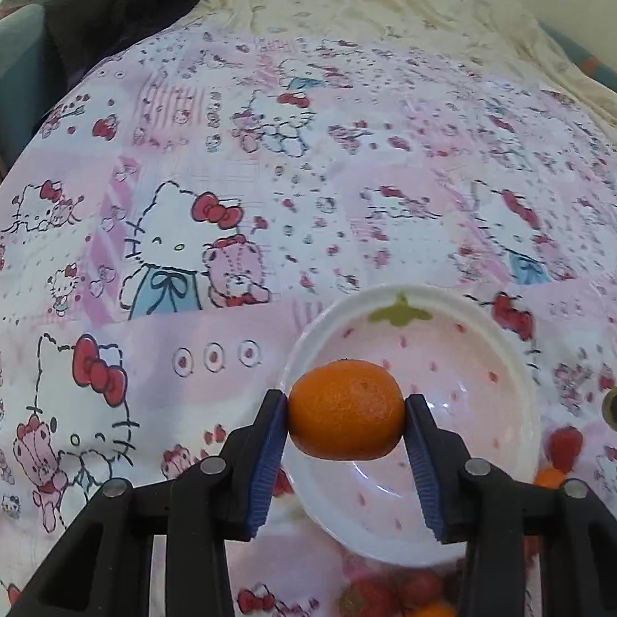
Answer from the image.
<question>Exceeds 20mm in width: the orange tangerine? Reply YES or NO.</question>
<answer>YES</answer>
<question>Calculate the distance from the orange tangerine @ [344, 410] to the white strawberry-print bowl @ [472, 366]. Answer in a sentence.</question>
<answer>Going straight from the orange tangerine to the white strawberry-print bowl covers 187mm.</answer>
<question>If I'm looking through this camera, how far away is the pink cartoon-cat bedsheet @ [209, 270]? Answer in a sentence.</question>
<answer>The camera is separated from the pink cartoon-cat bedsheet by 218mm.</answer>
